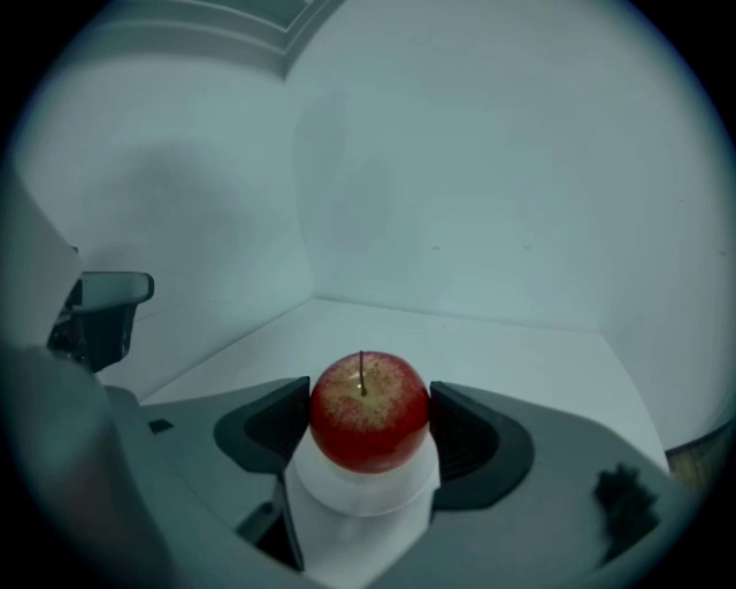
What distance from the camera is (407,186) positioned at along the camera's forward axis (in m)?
0.32

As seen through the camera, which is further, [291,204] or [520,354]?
[291,204]

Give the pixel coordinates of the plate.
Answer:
(361,491)

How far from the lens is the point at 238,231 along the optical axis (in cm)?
38.1

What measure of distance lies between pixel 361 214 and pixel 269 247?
11.30 inches

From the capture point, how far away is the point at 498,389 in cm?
18.8

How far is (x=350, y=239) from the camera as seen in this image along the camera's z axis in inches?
17.24

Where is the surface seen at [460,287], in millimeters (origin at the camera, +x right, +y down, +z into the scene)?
(190, -12, 337)

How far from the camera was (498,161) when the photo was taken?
21.4 centimetres

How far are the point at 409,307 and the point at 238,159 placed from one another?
60.9 centimetres

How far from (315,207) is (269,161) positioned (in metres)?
0.22

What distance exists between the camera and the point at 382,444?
6.6 centimetres

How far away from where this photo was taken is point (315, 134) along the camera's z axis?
1.194 ft

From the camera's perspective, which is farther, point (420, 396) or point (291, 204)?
point (291, 204)

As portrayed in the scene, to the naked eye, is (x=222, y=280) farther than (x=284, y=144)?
No

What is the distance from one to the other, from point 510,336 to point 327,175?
557 mm

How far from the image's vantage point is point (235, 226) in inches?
14.58

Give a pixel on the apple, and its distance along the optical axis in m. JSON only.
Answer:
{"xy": [369, 411], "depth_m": 0.071}

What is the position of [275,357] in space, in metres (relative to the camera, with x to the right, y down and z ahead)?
(-0.193, 0.132, 0.322)
